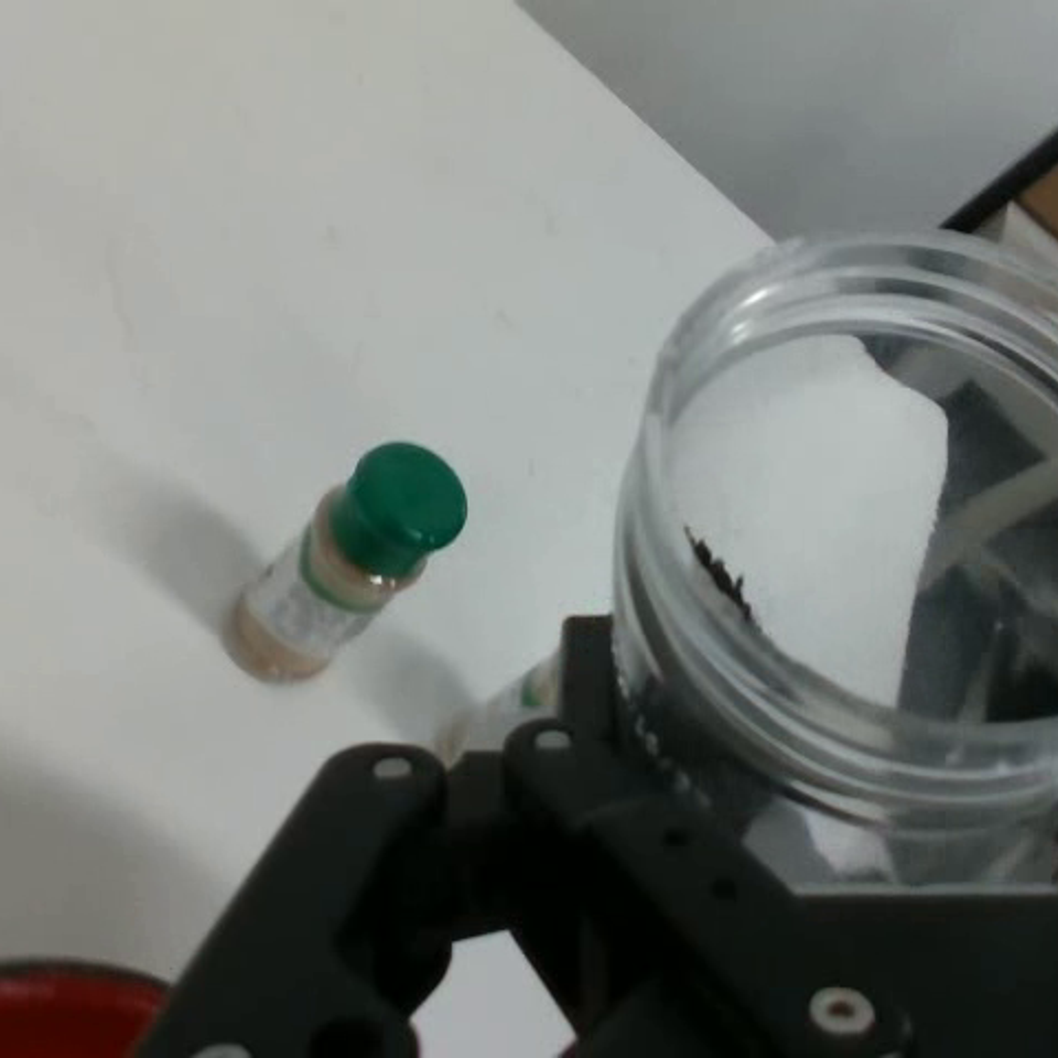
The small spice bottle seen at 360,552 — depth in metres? around 0.394 meters
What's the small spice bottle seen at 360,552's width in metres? around 0.034 meters
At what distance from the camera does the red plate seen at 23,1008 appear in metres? around 0.309 meters
